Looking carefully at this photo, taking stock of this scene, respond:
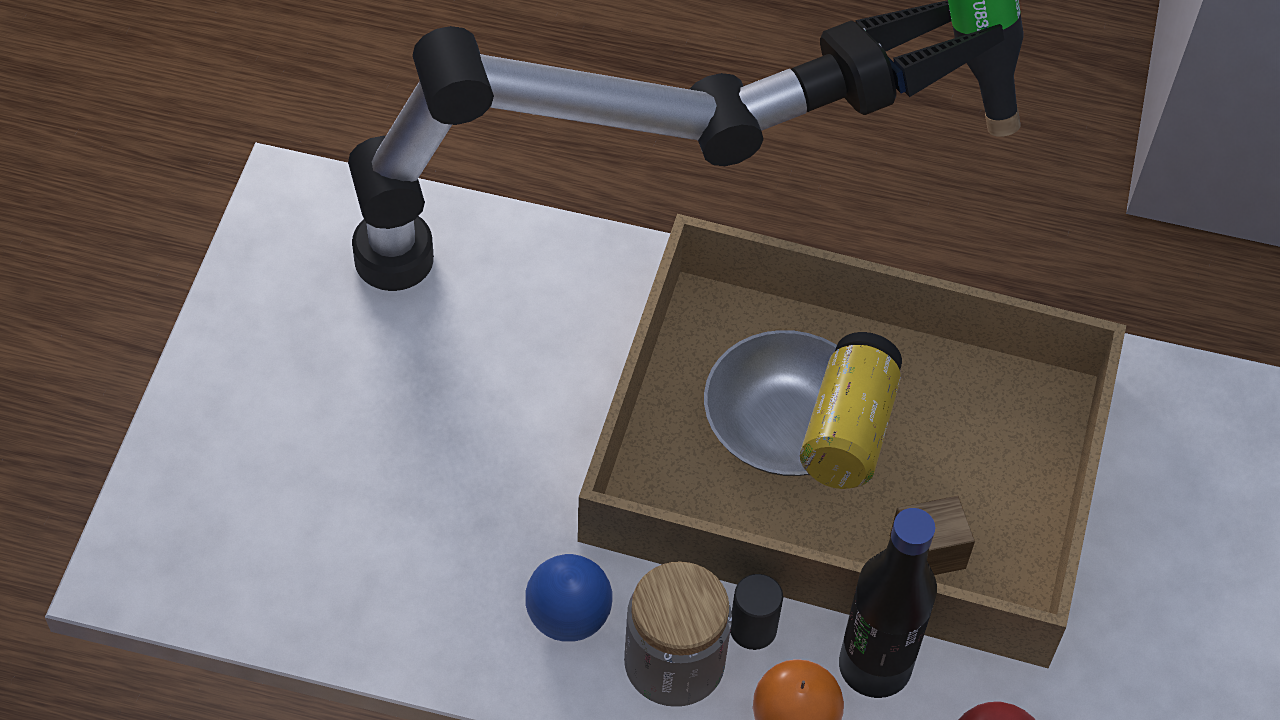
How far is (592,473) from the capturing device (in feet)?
5.886

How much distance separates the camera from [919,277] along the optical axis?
1913mm

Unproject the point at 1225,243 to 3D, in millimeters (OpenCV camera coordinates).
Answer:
(816, -162, 3074)

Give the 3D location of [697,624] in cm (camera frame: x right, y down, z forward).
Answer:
(4.4, 20.2, 168.8)

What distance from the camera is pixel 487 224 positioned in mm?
2022

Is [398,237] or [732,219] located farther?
[732,219]

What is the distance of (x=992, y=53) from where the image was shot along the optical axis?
6.336 feet

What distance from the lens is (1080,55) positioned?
10.680ft

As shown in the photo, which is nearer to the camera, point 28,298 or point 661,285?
point 661,285

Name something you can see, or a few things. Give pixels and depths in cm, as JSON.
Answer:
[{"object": "bowl", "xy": [767, 397], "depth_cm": 192.1}, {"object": "jar", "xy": [852, 411], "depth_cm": 179.2}]

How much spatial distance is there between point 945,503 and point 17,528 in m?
1.405

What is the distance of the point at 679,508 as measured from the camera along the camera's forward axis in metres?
1.862

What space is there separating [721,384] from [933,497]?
20.5cm

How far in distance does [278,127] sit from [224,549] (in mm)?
1400

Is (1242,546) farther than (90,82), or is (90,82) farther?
(90,82)

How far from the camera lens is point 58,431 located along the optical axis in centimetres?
284.4

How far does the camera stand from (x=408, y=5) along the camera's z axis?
10.712 feet

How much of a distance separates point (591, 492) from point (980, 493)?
0.343 metres
